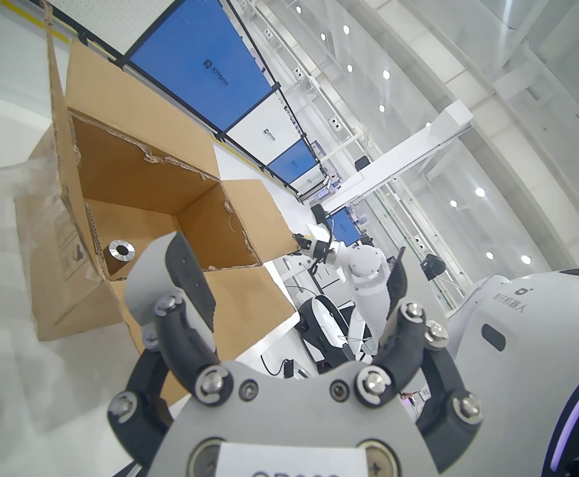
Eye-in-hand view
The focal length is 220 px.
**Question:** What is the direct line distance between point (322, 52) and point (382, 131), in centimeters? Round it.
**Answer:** 301 cm

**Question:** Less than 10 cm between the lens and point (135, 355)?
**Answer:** No

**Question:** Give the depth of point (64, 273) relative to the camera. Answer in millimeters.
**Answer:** 208 mm

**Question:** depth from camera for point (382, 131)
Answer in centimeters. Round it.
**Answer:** 606 cm

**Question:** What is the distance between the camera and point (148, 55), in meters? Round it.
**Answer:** 1.94 m

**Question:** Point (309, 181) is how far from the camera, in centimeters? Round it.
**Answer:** 645 cm

